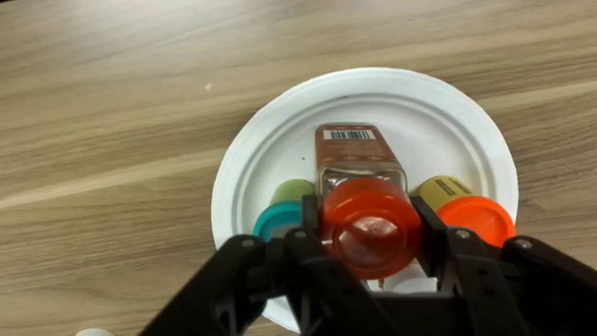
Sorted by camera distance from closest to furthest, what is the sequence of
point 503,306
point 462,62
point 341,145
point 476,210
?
1. point 503,306
2. point 341,145
3. point 476,210
4. point 462,62

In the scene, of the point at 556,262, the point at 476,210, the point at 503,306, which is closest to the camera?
the point at 503,306

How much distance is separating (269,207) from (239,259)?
0.316 feet

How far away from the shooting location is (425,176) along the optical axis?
0.25 metres

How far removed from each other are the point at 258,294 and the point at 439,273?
0.225 feet

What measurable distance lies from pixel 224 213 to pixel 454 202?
0.15 metres

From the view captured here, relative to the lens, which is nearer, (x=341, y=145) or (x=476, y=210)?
(x=341, y=145)

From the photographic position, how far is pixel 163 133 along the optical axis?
242mm

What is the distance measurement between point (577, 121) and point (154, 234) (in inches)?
12.75

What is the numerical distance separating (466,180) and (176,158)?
0.698ft

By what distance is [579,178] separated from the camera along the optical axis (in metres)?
0.26

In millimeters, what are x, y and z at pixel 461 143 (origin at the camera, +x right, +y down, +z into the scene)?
(111, -18, 234)

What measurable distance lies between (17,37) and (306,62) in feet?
0.61

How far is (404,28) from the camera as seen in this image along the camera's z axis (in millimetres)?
220

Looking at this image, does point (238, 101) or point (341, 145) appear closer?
point (341, 145)

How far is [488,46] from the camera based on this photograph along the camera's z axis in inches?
8.82

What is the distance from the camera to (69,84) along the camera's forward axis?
0.754 ft

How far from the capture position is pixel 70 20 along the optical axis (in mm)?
216

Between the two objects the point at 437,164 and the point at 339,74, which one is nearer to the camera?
the point at 339,74

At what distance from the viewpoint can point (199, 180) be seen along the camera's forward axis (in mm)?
255

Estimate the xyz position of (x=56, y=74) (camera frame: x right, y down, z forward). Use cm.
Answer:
(-16.2, -6.4, 22.7)

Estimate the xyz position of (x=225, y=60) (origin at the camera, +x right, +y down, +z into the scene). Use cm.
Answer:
(-4.9, -7.2, 22.6)

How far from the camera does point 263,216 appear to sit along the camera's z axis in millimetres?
205
